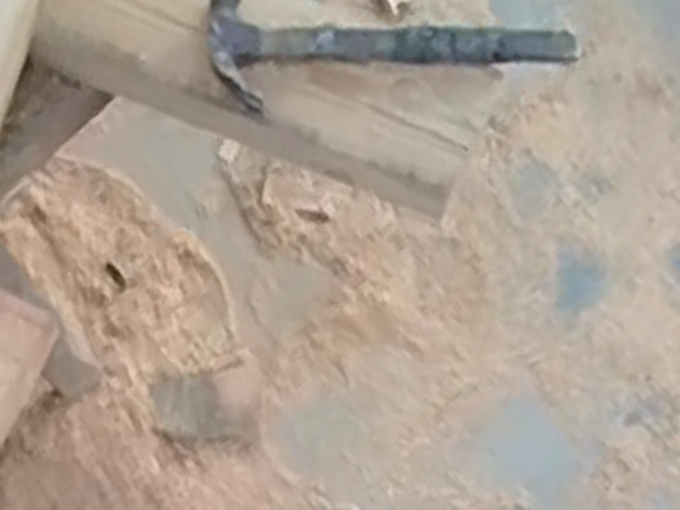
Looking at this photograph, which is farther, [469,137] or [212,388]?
[212,388]

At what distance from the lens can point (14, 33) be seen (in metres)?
1.044

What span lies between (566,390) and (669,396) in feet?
0.426

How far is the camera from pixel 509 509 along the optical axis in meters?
1.481

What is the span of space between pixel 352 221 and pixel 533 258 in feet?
0.797

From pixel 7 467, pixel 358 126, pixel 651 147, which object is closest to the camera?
pixel 358 126

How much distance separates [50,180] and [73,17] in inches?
21.19

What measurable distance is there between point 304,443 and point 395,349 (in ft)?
0.562

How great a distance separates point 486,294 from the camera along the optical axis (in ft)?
5.200

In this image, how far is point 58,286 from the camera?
151.8cm

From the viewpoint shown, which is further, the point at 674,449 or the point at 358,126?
the point at 674,449

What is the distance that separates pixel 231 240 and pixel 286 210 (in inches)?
3.23

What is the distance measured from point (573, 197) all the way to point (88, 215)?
25.32 inches

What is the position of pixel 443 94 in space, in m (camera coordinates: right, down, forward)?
(0.089, -0.138, 1.081)

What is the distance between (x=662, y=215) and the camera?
1.665 m

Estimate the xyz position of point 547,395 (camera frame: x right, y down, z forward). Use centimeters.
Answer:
(26.0, 17.7, 155.7)

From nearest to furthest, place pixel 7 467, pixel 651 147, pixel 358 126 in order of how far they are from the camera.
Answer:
1. pixel 358 126
2. pixel 7 467
3. pixel 651 147

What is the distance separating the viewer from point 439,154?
1058 millimetres

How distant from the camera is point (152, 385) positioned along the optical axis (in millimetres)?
1494

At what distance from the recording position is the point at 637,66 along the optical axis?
5.712 feet

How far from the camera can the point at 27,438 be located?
1434 millimetres

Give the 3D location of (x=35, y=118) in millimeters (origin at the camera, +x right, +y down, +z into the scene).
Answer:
(-278, -125, 1126)

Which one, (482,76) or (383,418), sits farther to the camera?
(383,418)
